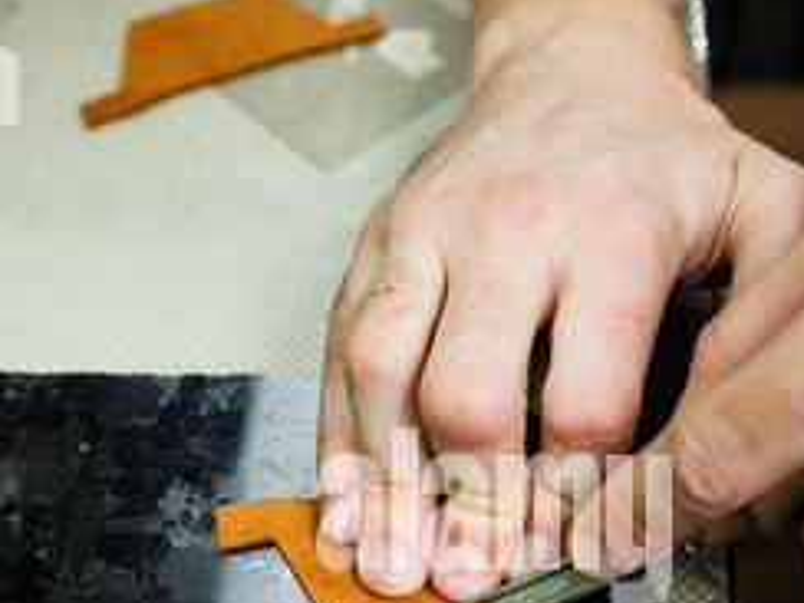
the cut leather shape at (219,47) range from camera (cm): 74
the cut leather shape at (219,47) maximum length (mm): 105
